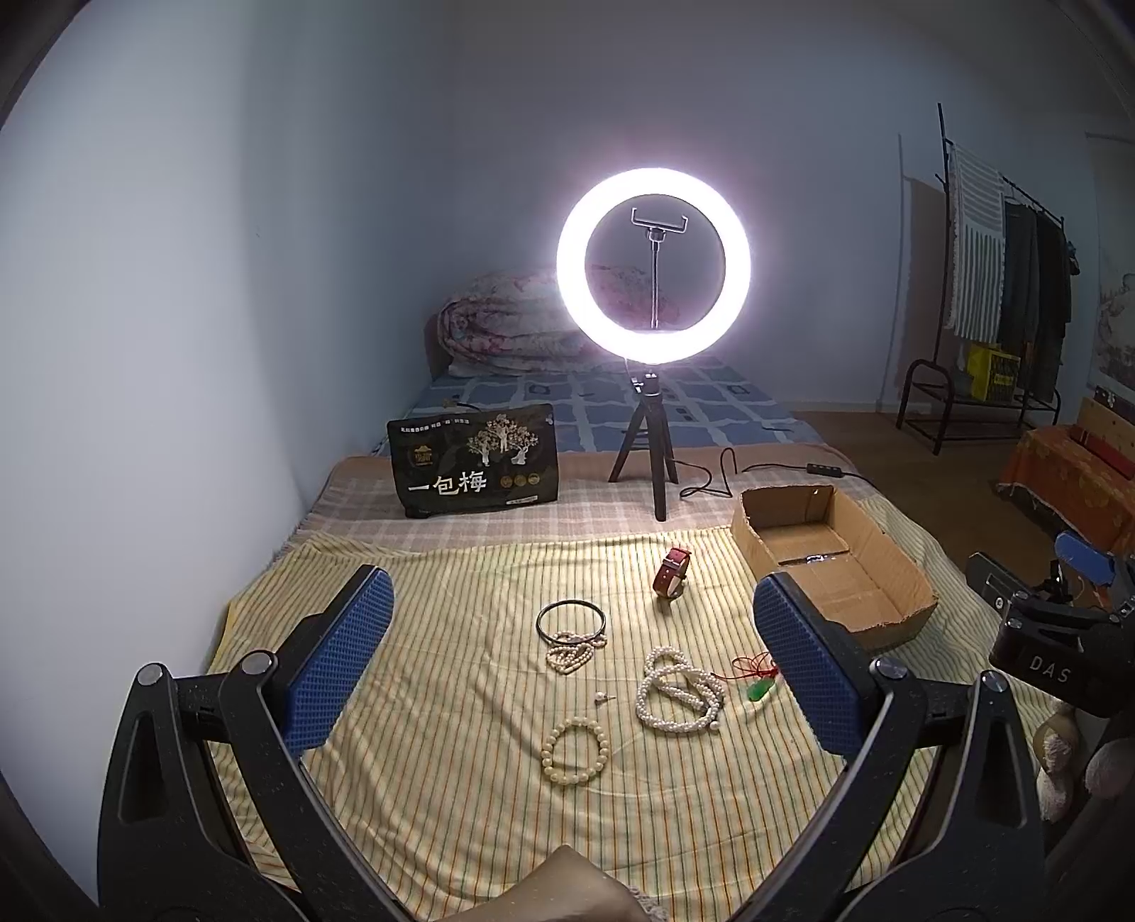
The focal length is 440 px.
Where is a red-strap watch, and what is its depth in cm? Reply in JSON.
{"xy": [672, 574], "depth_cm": 43.7}
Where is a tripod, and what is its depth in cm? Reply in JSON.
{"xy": [648, 414], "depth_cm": 60.9}
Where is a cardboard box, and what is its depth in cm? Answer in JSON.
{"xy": [809, 532], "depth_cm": 53.8}
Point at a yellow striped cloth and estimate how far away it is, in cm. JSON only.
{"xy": [427, 769], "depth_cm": 26.8}
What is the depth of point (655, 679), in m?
0.354
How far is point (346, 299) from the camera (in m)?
0.746
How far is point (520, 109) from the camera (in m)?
1.359
